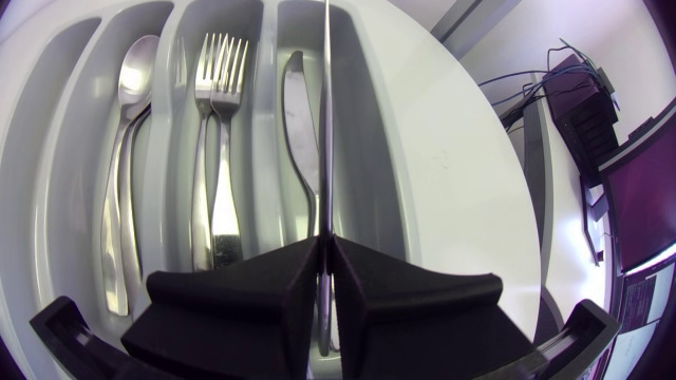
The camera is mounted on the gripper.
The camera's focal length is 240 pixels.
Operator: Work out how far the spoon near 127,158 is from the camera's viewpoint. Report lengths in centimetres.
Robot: Around 12 cm
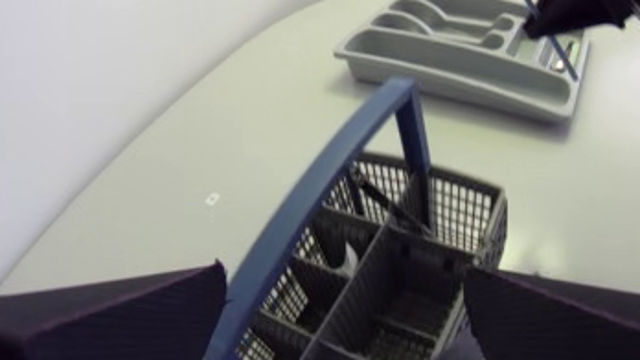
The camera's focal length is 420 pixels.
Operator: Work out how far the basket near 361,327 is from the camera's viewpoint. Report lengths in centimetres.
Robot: Around 30 cm
